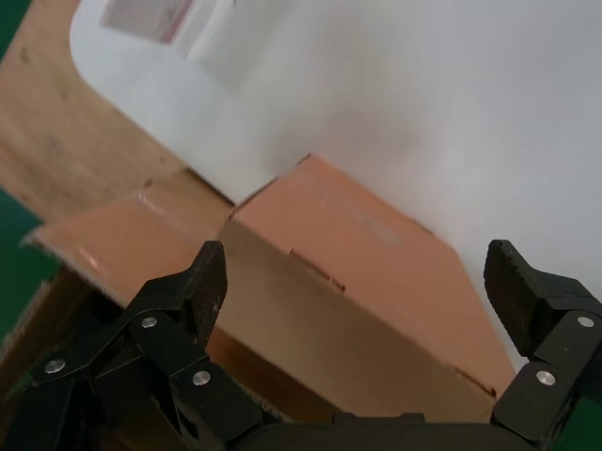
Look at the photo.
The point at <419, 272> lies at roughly 30 cm from the camera.
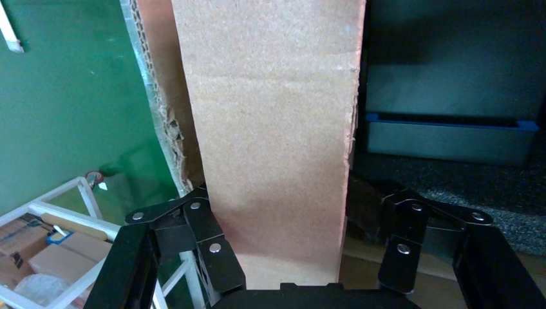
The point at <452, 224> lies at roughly 11 cm from the camera.
